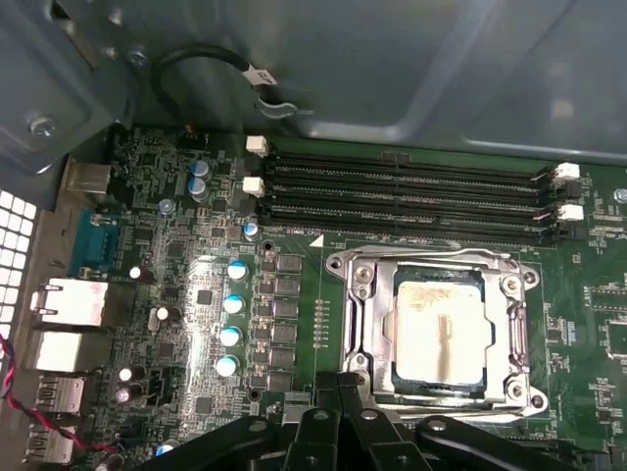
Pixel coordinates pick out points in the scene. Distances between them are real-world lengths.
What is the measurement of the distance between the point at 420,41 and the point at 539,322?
13.7 cm

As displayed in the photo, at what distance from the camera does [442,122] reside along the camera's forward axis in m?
0.18

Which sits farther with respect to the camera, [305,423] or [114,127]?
[114,127]

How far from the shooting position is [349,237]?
0.19m

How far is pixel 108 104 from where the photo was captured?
139mm

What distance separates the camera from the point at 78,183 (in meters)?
0.16

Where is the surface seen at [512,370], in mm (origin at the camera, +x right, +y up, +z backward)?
(89, -58, -171)

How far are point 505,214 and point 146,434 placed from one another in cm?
19.2

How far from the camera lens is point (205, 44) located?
14.0cm

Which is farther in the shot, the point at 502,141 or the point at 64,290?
the point at 502,141

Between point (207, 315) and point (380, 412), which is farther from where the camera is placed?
point (207, 315)

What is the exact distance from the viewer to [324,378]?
0.15 meters

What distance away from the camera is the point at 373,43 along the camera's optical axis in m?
0.14

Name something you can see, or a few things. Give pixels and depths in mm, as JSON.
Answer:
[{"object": "thin silvery metal cpu cover", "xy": [514, 328], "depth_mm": 175}, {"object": "green circuit board", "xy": [293, 324], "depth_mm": 175}, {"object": "small flat square silvery-grey cpu", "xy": [438, 330], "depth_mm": 171}]

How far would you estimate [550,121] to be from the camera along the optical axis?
0.560 ft

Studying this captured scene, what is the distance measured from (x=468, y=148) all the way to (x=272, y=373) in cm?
14.5

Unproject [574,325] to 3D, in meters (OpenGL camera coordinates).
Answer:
(0.125, -0.040, -0.182)

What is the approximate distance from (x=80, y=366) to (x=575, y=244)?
22.8 centimetres
